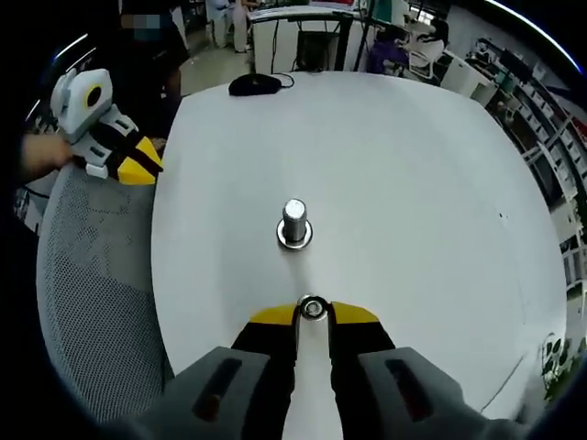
The extra depth of the spot at pixel (x=354, y=56) over the spot at pixel (x=252, y=167) is 42.9in.
The image puts the spot at pixel (x=287, y=81) at a depth of 14.2in.
From where the picture was taken, the spot at pixel (x=151, y=179) is about 6.2in away.
The spot at pixel (x=356, y=115) is farther from the camera than the spot at pixel (x=335, y=165) by 2.2in.
